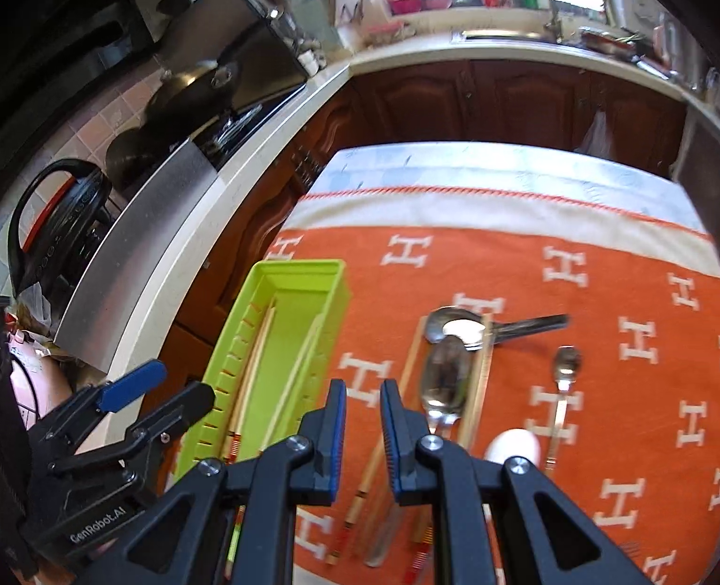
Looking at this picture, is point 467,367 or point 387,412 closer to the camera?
point 387,412

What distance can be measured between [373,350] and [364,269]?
98 mm

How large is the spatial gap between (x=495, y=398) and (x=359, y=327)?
143 mm

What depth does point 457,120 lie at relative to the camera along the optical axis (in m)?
0.723

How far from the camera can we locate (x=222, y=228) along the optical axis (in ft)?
1.205

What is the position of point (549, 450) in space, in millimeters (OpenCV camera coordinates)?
(146, 118, 161)

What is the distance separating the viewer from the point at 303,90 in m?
0.594

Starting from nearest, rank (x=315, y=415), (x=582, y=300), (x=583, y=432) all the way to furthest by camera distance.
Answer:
(x=315, y=415) → (x=583, y=432) → (x=582, y=300)

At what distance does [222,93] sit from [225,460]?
2.245 feet

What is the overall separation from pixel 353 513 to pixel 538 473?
188 mm

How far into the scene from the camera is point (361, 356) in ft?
0.860

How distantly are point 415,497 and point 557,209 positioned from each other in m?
0.343

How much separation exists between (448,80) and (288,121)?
1.619ft

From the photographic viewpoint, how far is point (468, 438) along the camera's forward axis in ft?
0.606

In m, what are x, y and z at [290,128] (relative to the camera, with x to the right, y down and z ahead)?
(-0.131, -0.314, 0.476)

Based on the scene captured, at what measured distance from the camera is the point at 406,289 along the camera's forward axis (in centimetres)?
28.6

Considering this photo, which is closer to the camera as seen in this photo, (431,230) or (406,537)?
(406,537)

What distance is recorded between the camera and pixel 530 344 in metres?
0.213

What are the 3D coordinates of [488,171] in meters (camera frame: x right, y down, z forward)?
(0.177, -0.171, 0.349)

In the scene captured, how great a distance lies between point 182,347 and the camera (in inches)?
13.18

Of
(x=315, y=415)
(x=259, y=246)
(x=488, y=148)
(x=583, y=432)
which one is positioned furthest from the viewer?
(x=259, y=246)

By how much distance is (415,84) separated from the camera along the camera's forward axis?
0.664 meters

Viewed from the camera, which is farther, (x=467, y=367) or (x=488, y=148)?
(x=488, y=148)
